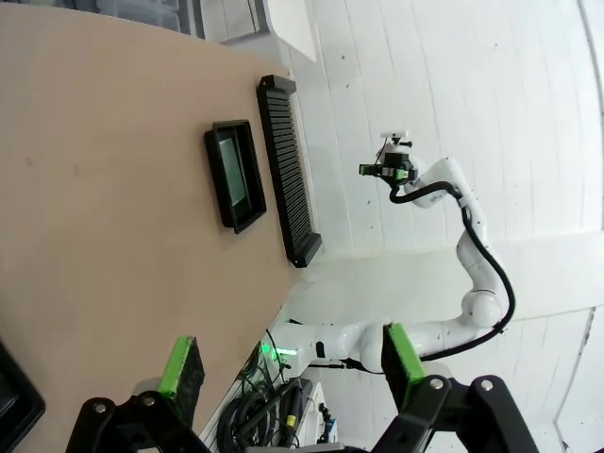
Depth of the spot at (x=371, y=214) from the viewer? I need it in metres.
1.97
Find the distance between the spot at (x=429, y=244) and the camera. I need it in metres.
1.92
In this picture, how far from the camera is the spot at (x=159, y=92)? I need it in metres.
0.42
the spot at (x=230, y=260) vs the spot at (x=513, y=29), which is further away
spot at (x=513, y=29)
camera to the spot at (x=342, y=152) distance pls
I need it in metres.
1.91
